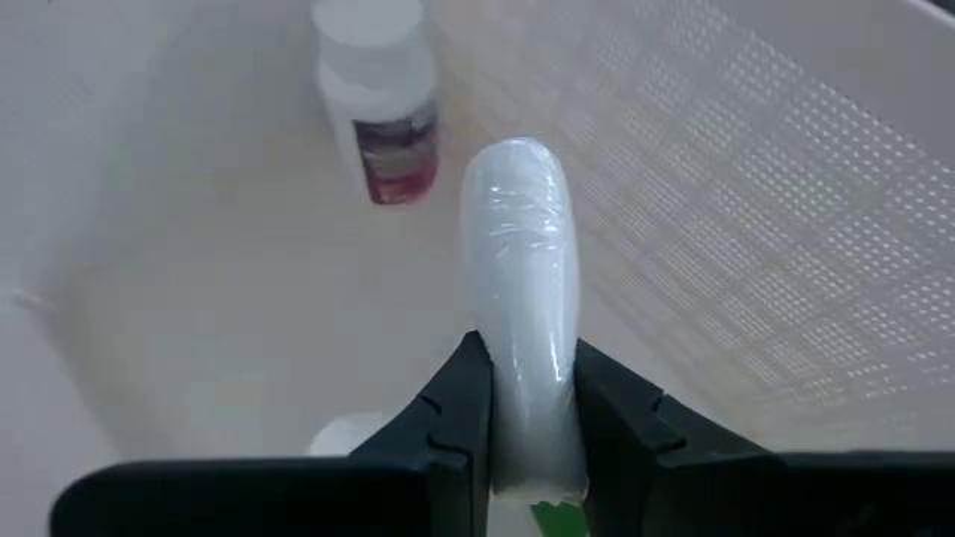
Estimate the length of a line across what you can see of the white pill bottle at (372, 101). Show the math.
Physical size ≈ 5.7 cm
Edges: (326, 105), (436, 97)
Size in pixels = sqrt((436 - 326)^2 + (105 - 97)^2) = 110 px
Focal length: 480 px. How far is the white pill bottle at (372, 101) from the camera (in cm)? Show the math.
Distance from the camera = focal length * physical size / size in pixels = 480 * 5.7 / 110 = 24.9 cm
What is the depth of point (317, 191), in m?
0.323
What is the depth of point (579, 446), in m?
0.084
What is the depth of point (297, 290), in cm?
29.5
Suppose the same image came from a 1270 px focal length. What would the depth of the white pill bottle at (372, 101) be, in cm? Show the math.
Distance from the camera = focal length * physical size / size in pixels = 1270 * 5.7 / 110 = 65.8 cm
